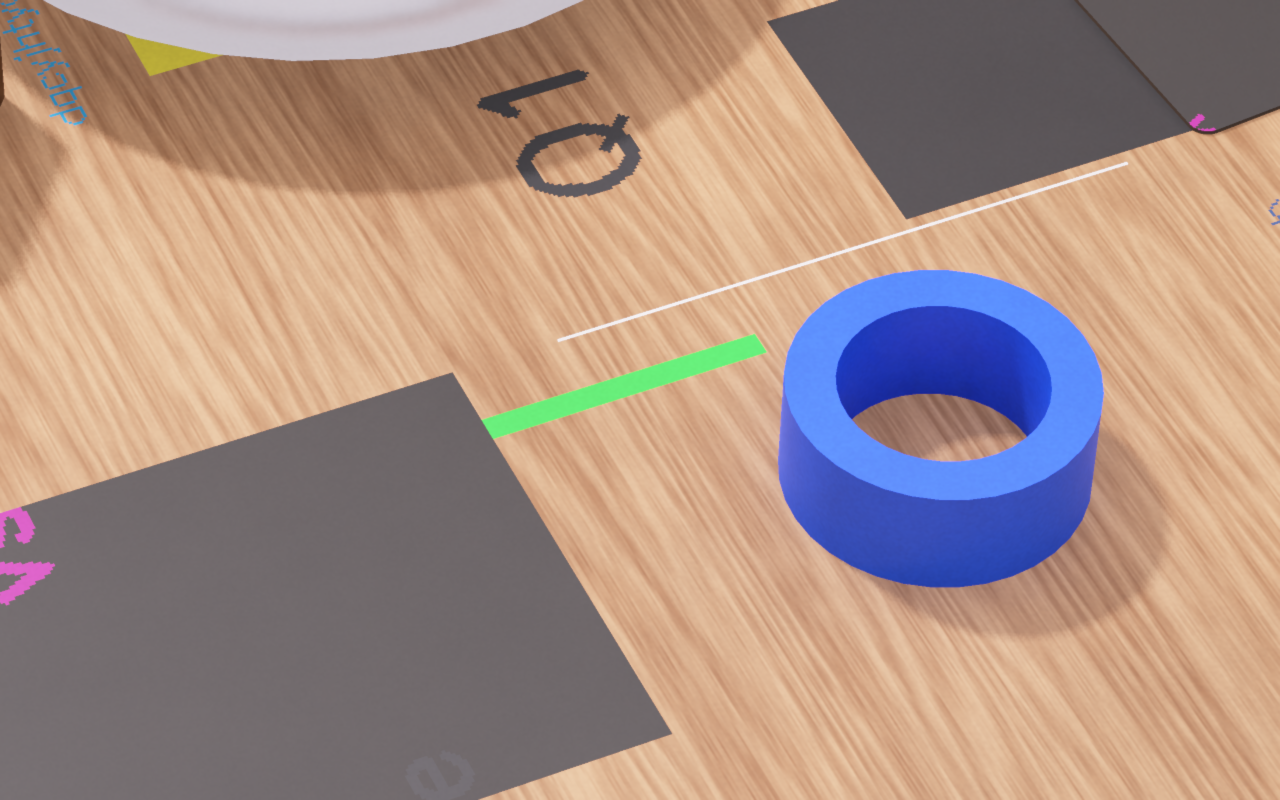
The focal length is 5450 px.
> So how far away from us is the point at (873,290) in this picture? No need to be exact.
~82 cm
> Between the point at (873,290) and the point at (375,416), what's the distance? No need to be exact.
~8 cm
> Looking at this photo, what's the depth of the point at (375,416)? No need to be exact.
~82 cm
